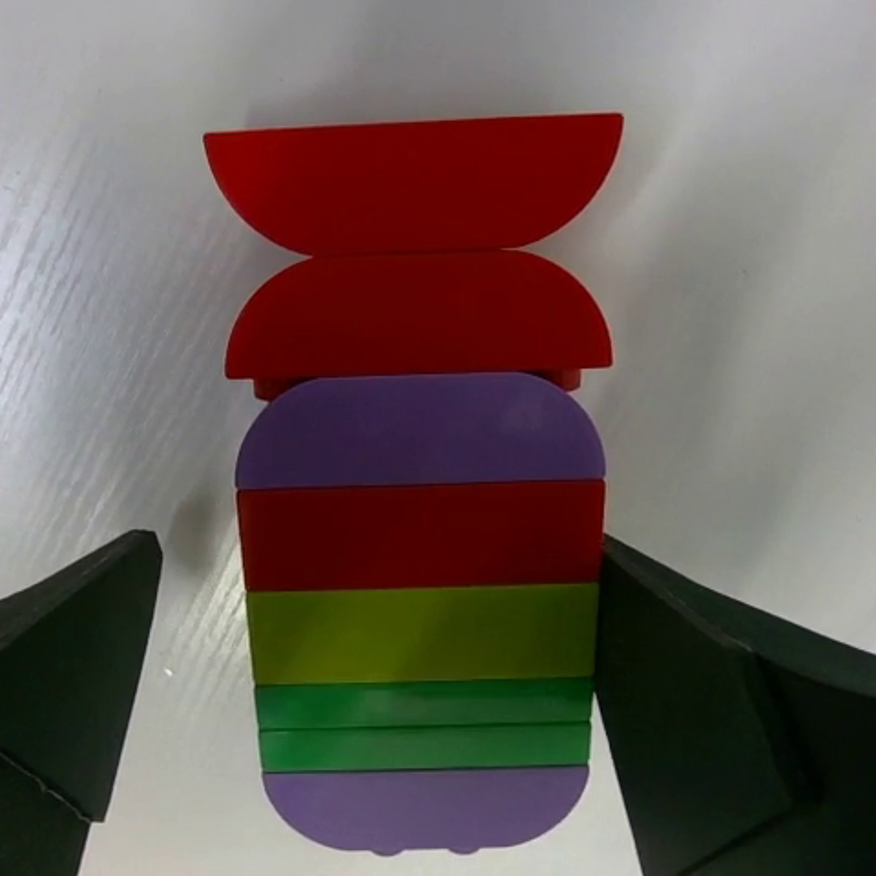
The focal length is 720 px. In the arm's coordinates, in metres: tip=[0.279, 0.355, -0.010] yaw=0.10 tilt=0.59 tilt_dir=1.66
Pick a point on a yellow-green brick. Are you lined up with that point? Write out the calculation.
Yellow-green brick: at (521, 630)
Going straight down, the gripper lands at: (361, 551)
Gap right in the picture ≈ 0.029 m
Gap up in the picture ≈ -0.006 m
Picture right, in the arm's axes = (cos(yaw), sin(yaw)) = (cos(0.10), sin(0.10)) = (0.995, 0.100)
Picture up, in the arm's axes = (-sin(yaw), cos(yaw)) = (-0.100, 0.995)
Move = gap right × picture right + gap up × picture up = 0.029 × (0.995, 0.100) + (-0.006) × (-0.100, 0.995) = (0.029, -0.003) m
Goal = tip + move = (0.279, 0.355) + (0.029, -0.003) = (0.308, 0.352) m
Length of the move = √(0.029² + (-0.003)²) = 0.029 m
Lined up (within 0.02 m)? 0.029 ≥ 0.02, so no
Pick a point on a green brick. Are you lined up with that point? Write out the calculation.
Green brick: at (546, 701)
Going straight down, the gripper lands at: (361, 551)
Gap right in the picture ≈ 0.034 m
Gap up in the picture ≈ -0.021 m
Picture right, in the arm's axes = (cos(yaw), sin(yaw)) = (cos(0.10), sin(0.10)) = (0.995, 0.100)
Picture up, in the arm's axes = (-sin(yaw), cos(yaw)) = (-0.100, 0.995)
Move = gap right × picture right + gap up × picture up = 0.034 × (0.995, 0.100) + (-0.021) × (-0.100, 0.995) = (0.036, -0.017) m
Goal = tip + move = (0.279, 0.355) + (0.036, -0.017) = (0.315, 0.338) m
Length of the move = √(0.036² + (-0.017)²) = 0.040 m
Lined up (within 0.02 m)? 0.040 ≥ 0.02, so no
